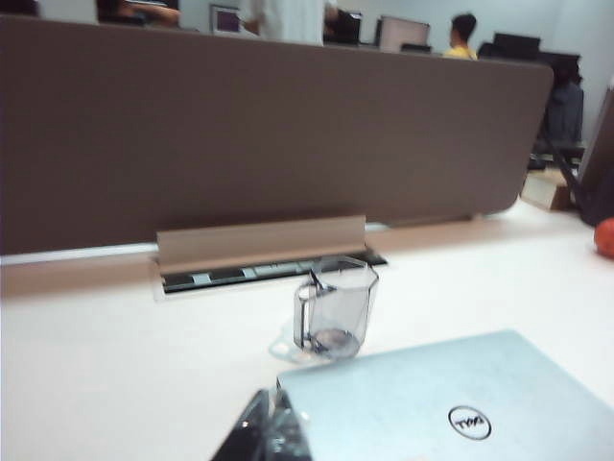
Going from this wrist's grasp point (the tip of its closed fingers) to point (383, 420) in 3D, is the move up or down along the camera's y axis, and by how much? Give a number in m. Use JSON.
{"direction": "down", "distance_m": 0.141}

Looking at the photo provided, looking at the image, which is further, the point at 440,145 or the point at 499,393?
the point at 440,145

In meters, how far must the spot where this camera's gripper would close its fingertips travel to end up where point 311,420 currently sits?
0.343

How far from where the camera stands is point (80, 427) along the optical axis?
40.3 centimetres

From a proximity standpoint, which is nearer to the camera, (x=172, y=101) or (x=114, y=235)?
(x=172, y=101)

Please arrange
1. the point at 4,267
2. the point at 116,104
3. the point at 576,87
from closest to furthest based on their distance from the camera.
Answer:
1. the point at 116,104
2. the point at 4,267
3. the point at 576,87

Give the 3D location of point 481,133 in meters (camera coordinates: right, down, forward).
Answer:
(0.330, -0.194, 0.870)

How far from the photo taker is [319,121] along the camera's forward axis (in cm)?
71.9

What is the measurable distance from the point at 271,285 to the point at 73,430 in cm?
32.4

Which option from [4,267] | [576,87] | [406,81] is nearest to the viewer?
[4,267]

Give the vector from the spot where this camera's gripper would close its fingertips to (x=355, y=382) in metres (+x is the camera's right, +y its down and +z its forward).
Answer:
(0.052, 0.121, 0.364)

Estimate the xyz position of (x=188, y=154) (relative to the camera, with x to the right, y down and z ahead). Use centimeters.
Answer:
(-19.3, -11.8, 66.4)

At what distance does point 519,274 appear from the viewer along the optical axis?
2.568 feet

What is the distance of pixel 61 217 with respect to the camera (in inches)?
25.25

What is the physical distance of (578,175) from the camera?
3.504 ft

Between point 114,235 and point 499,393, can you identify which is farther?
point 114,235

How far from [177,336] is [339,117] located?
0.428 m

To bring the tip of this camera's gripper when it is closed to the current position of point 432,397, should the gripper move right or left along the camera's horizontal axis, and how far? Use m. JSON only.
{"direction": "right", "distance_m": 0.129}

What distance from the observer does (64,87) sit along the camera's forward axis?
0.561 m

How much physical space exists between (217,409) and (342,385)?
12.8cm

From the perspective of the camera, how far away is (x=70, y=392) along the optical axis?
442 mm

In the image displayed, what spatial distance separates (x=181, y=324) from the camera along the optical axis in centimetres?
56.0

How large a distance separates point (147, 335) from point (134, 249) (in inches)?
9.73

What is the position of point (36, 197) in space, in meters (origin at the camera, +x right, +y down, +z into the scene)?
(-0.390, -0.048, 0.614)

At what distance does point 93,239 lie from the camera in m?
0.676

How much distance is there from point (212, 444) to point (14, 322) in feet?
1.037

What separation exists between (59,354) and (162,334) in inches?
4.31
